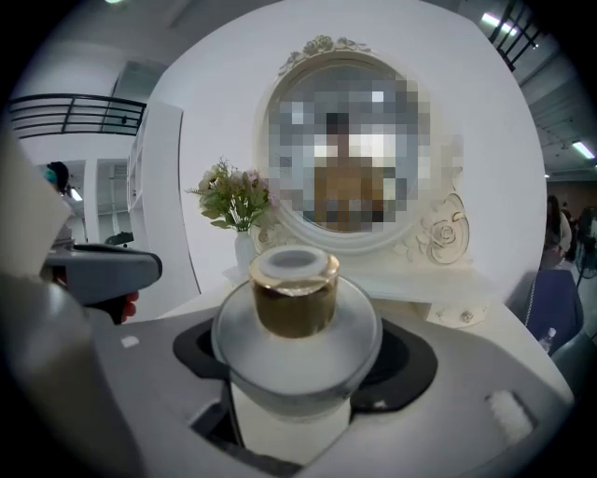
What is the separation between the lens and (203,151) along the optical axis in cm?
55.3

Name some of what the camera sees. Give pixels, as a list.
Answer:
- small container [296,299]

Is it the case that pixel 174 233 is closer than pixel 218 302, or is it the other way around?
pixel 218 302

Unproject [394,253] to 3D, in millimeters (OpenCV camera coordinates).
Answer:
(237, 42, 317)

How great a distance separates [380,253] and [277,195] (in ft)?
0.995

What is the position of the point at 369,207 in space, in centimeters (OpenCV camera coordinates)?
(18.0, -7.5, 33.8)

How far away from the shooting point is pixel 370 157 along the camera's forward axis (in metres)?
0.313

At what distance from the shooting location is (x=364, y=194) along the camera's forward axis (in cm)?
33.9

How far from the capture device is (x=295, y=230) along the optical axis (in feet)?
1.322

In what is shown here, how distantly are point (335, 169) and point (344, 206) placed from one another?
106mm

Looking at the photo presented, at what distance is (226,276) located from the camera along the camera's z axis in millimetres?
391

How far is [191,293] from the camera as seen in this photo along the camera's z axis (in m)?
0.822

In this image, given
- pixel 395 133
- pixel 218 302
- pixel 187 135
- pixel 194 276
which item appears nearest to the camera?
pixel 395 133

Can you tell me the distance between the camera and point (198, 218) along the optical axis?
68.9cm

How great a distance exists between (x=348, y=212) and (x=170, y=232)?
3.288 ft

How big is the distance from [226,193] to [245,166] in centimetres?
17.3

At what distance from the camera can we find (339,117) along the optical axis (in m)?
0.316

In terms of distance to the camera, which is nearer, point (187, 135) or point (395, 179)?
point (395, 179)
